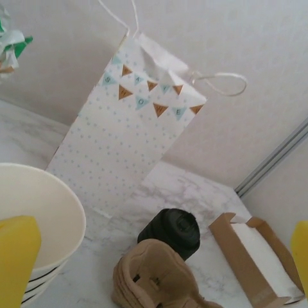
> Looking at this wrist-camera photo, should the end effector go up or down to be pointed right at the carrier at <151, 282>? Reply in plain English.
Per the wrist feed, pointing the jaws at the carrier at <151, 282> needs a move down.
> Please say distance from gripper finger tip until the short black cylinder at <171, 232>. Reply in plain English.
The gap from the gripper tips to the short black cylinder at <171, 232> is around 316 millimeters.
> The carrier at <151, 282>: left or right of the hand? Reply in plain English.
Horizontally, the carrier at <151, 282> is offset from the gripper to the left.
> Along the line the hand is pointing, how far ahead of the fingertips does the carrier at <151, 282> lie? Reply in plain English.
To be level with the carrier at <151, 282>, the gripper must still advance 148 millimeters.
